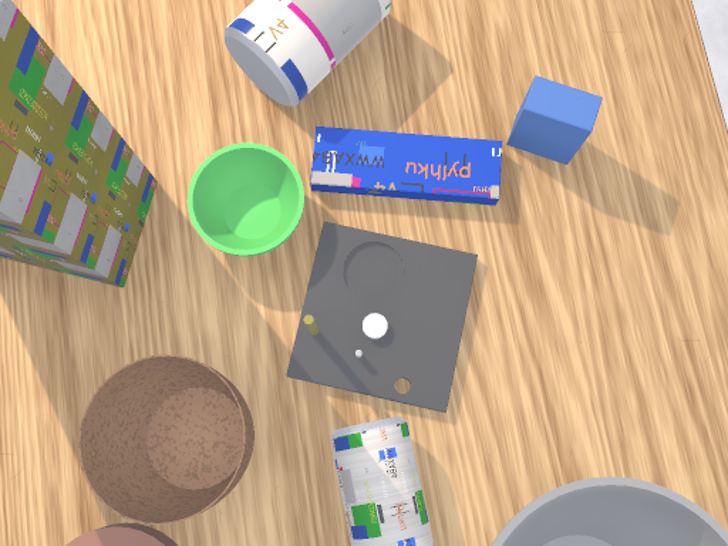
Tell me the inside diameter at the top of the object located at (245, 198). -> ~0.08 metres.
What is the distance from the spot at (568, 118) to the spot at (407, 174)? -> ~0.12 metres.
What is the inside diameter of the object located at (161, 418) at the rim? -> ~0.09 metres.
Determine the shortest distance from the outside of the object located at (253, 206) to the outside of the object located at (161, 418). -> ~0.08 metres.
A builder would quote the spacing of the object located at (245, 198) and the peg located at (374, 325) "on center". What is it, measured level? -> ~0.13 metres.
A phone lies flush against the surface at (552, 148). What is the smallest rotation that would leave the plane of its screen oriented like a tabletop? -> ~90°.
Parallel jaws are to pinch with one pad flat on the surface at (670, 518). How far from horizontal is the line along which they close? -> ~20°.
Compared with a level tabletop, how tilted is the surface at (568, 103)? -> ~0°.
